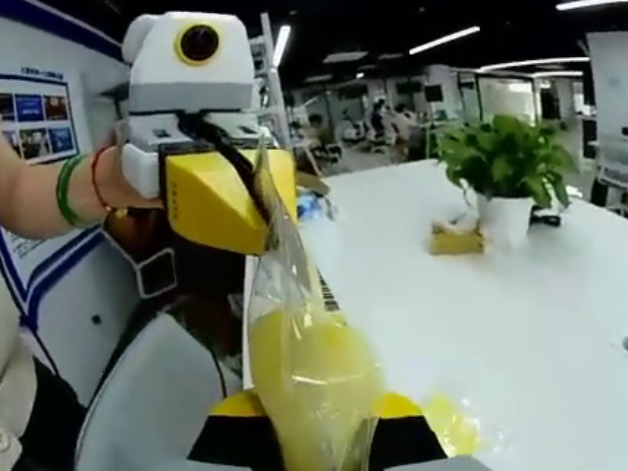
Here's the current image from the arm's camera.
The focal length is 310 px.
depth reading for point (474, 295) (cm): 53.2
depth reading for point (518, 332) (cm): 40.8
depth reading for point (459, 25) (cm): 383.4
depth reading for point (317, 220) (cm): 111.7
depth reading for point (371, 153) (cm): 541.6
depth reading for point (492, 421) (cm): 28.2
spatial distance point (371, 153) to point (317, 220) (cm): 464.9
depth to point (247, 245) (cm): 8.8
